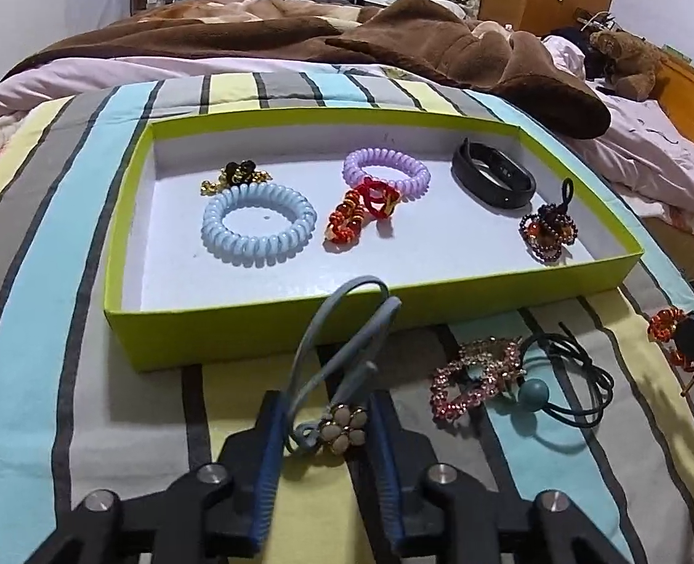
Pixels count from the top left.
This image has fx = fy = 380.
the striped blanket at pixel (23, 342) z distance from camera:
11.7 cm
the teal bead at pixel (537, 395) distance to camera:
12.9 cm
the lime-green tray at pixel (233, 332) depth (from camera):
12.0 cm
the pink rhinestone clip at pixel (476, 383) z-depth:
13.4 cm
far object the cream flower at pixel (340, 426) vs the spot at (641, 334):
the spot at (641, 334)
